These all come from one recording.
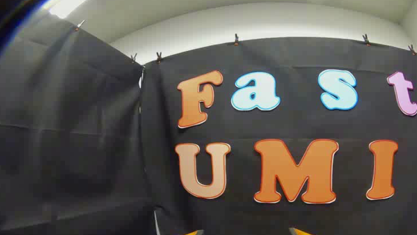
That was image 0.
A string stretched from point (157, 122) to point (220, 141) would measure 0.476 m.
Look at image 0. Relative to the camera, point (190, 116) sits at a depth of 1.028 m.
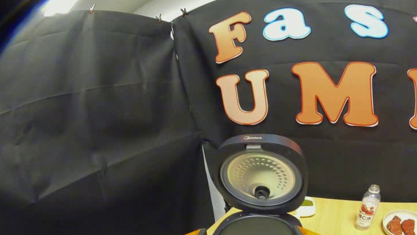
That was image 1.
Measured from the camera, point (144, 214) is 0.775 m away.
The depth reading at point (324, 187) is 0.652 m.
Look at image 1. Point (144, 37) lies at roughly 1.103 m from the camera.
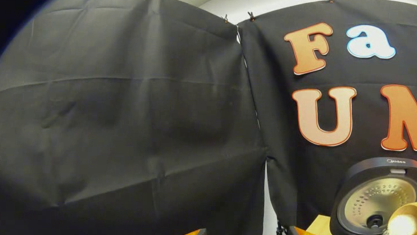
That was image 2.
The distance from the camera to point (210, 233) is 0.712 m.
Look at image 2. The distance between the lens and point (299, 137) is 0.938 m.
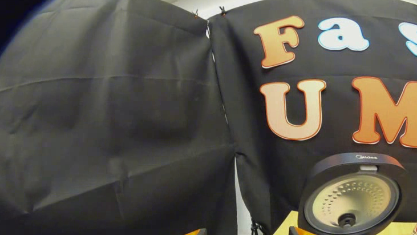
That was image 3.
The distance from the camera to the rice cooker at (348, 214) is 0.249 m.
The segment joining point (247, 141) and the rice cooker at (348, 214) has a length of 0.827 m.
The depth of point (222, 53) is 1.172 m.
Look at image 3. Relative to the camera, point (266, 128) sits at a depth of 0.999 m.
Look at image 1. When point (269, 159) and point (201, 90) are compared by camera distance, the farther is point (201, 90).
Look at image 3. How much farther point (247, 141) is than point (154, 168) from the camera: 0.436 m.
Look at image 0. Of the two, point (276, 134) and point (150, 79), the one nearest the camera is point (276, 134).
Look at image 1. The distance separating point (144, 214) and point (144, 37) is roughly 1.226 m.
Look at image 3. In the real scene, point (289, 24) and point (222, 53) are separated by 0.491 m, point to point.
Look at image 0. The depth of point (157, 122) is 1.144 m.
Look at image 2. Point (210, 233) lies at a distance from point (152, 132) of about 0.609 m.
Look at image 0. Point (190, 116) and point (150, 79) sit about 0.536 m from each other.
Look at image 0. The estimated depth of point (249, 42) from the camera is 1.023 m.
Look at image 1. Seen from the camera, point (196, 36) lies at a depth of 1.193 m.
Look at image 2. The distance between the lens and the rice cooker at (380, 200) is 0.213 m.
